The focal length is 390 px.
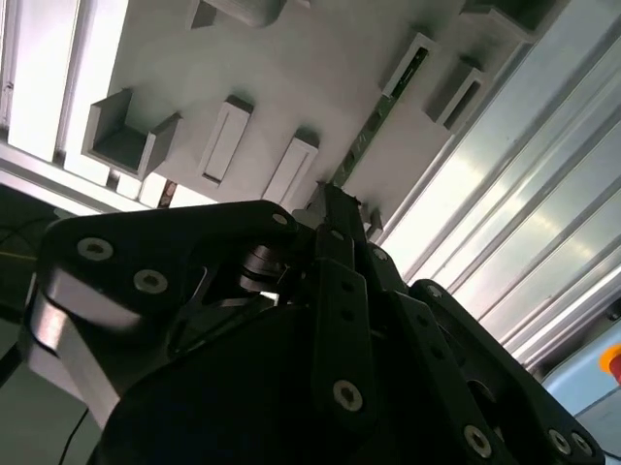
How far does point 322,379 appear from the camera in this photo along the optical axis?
0.066 m

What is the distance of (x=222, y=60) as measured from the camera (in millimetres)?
230

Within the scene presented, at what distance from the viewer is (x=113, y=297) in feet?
0.221

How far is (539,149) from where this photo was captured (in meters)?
0.256

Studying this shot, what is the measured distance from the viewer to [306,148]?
24.5 cm

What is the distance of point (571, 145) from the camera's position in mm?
254

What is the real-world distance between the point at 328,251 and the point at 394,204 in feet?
0.568

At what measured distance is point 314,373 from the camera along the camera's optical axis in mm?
66

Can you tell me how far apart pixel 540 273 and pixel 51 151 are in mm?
386

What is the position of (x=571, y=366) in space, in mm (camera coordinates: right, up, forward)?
(222, -116, 321)

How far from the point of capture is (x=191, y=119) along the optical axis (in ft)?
0.819

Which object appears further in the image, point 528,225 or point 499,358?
point 528,225

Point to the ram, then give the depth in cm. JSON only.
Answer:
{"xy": [376, 122], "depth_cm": 23.5}

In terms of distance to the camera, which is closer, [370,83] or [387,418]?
[387,418]

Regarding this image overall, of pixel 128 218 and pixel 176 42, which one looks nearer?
pixel 128 218

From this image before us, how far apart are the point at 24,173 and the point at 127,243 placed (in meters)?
0.275

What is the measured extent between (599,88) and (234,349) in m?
0.276

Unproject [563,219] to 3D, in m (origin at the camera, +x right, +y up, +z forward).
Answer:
(0.188, 0.008, 0.282)
